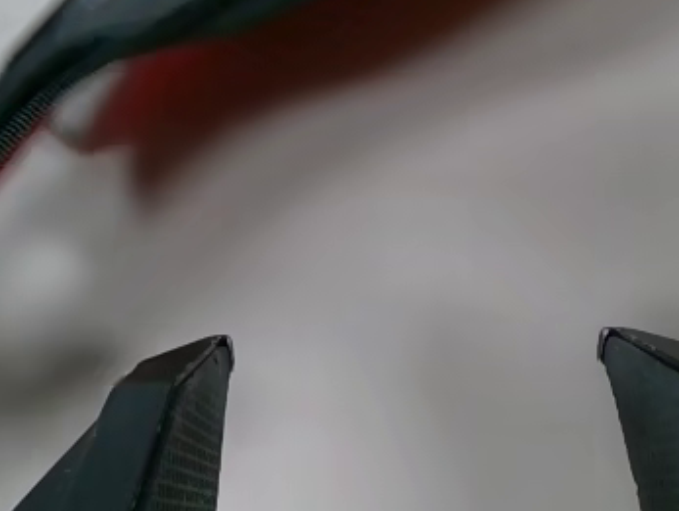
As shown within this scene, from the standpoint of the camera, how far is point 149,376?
8.2cm

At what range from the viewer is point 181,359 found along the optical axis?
9.0 centimetres

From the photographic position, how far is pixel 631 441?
9.5 centimetres

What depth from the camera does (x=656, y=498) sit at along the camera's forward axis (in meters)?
0.086

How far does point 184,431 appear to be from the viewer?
0.078 meters

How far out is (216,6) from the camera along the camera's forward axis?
0.204 metres

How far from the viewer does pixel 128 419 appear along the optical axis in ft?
0.243

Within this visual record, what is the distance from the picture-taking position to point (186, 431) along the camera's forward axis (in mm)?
78
